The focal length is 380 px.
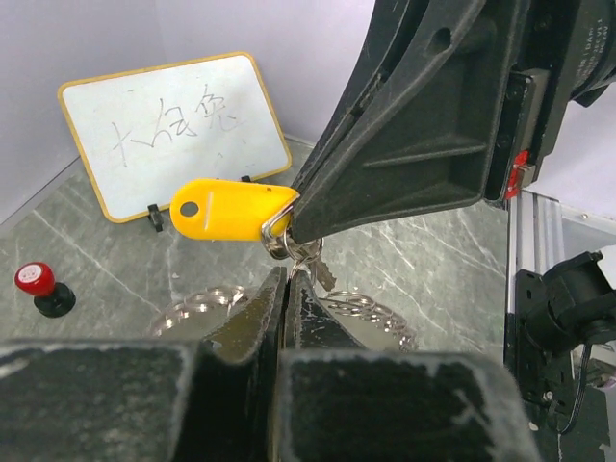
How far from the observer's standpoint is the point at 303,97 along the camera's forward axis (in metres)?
0.710

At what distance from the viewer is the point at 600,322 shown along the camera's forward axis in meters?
0.395

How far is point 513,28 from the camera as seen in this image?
0.118 m

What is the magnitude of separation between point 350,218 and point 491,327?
1.515ft

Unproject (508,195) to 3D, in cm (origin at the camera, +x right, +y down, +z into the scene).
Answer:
(8.2, -1.5, 15.2)

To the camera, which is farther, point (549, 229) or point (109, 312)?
point (549, 229)

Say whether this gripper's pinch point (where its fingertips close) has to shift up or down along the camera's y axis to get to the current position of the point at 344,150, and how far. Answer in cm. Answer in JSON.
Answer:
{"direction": "up", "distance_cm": 4.8}

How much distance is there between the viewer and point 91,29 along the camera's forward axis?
0.581m

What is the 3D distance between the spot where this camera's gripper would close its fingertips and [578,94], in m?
0.141

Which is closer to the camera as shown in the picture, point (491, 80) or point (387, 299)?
point (491, 80)

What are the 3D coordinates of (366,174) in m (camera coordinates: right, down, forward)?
(0.022, -0.022, 0.139)

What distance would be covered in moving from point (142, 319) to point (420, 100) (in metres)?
0.452

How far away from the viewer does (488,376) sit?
3.3 centimetres

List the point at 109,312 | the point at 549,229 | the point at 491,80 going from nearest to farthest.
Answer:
the point at 491,80, the point at 109,312, the point at 549,229

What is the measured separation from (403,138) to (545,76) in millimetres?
52

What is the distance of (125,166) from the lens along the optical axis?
543 mm

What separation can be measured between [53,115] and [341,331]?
2.187 ft

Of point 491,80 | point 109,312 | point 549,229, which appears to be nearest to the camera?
point 491,80

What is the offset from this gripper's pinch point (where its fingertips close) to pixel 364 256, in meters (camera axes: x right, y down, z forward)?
(0.085, 0.016, 0.422)

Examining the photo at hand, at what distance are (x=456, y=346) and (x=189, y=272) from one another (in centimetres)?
37.5

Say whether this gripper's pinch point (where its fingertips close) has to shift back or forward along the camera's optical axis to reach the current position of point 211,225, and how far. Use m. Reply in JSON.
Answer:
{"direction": "back", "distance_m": 0.021}

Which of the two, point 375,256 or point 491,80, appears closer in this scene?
point 491,80

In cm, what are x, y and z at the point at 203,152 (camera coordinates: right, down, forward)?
(-16.1, -12.6, 58.7)

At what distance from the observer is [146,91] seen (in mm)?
565

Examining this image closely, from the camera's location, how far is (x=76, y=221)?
1.830 ft

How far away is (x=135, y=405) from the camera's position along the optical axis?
0.031 metres

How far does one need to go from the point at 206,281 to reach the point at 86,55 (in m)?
0.414
